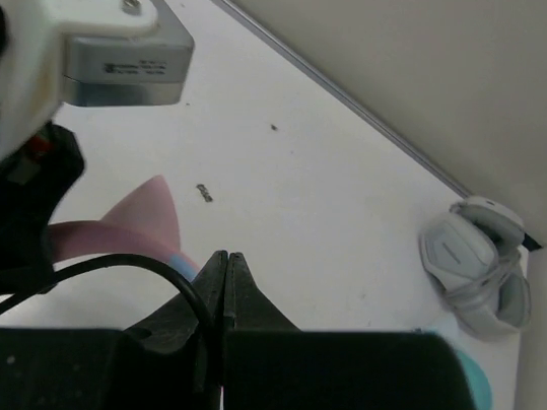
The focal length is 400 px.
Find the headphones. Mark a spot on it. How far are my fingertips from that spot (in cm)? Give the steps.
Where the fingertips would meet: pixel (227, 261), depth ≈ 14.9 cm
Headphones: pixel (470, 244), depth ≈ 56.0 cm
Forward = object depth - fingertip depth = 56.0 - 14.9 = 41.1 cm
Right of the fingertips ≈ 32.7 cm
Down from the fingertips ≈ 2.9 cm
Straight-line distance = √(forward² + right² + down²) = √(41.1² + 32.7² + 2.9²) = 52.6 cm
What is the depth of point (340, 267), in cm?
55.8
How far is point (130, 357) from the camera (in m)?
0.04
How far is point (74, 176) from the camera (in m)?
0.15
